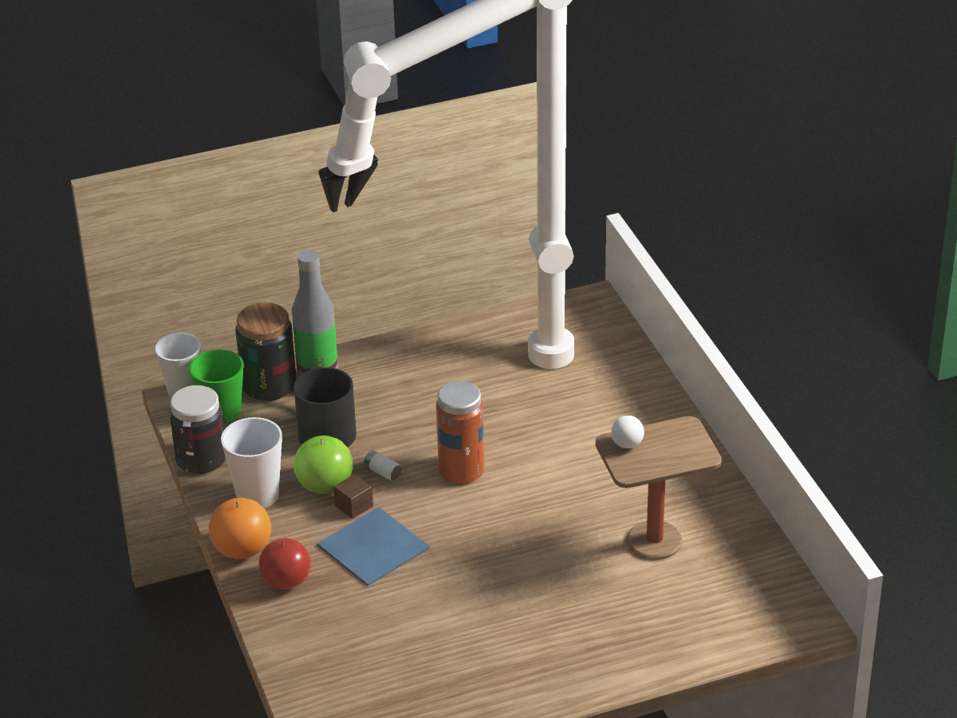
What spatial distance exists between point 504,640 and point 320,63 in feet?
8.945

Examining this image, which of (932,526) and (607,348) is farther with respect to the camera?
(932,526)

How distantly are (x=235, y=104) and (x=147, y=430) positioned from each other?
5.269 ft

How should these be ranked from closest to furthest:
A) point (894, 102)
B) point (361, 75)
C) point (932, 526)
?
point (361, 75), point (932, 526), point (894, 102)

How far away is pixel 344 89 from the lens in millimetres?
5247

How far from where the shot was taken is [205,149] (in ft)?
16.959

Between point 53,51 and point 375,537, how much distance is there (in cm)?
273.1

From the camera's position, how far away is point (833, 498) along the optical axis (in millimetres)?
4216

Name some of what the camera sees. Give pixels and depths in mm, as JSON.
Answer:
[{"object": "tile", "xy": [373, 546], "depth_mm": 3109}, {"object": "cup", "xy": [221, 379], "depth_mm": 3341}]

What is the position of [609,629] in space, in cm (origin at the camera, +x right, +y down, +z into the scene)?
(16.9, 34.9, 298.2)

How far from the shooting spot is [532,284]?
13.045 ft

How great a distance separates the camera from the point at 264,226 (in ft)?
12.166

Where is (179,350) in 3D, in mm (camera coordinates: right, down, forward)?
(-437, -12, 3370)

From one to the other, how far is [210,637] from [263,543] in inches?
36.96

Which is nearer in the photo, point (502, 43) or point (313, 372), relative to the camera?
point (313, 372)

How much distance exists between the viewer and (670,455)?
118.00 inches

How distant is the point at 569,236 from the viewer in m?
4.878

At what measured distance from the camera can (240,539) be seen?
305.2 cm
